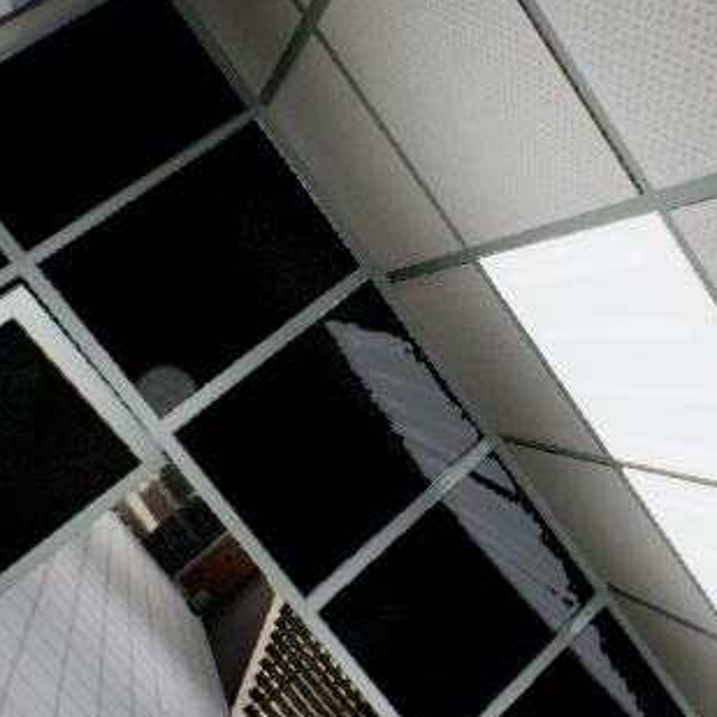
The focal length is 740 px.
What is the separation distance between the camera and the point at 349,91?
264 centimetres

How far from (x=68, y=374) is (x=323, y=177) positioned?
1401 millimetres

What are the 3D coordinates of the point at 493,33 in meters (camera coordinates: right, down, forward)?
(0.34, -0.82, 1.83)

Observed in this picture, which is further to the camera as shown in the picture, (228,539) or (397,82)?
(228,539)

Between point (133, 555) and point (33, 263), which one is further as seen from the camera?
point (133, 555)

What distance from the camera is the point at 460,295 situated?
3.03 meters

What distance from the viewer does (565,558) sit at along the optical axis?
13.0ft

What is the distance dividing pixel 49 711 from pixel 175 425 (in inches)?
155

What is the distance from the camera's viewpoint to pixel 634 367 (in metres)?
2.33

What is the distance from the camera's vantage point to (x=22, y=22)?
9.79 ft

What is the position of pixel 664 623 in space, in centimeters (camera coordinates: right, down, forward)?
(149, 127, 364)

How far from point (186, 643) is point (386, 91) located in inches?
475

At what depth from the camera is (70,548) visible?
10.2 meters

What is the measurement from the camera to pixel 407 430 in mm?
3682

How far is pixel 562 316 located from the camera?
8.14ft

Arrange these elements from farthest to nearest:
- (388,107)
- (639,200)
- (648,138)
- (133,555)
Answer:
(133,555), (388,107), (639,200), (648,138)

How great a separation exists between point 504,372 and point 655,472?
29.5 inches

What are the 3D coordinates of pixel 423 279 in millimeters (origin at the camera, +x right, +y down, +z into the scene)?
(290, -357, 3236)

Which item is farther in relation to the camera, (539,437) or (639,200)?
(539,437)

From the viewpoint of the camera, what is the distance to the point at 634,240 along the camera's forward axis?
1921 mm

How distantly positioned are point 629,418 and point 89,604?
8209mm

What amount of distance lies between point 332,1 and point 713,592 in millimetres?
2626

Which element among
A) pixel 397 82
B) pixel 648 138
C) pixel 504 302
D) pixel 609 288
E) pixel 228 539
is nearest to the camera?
pixel 648 138
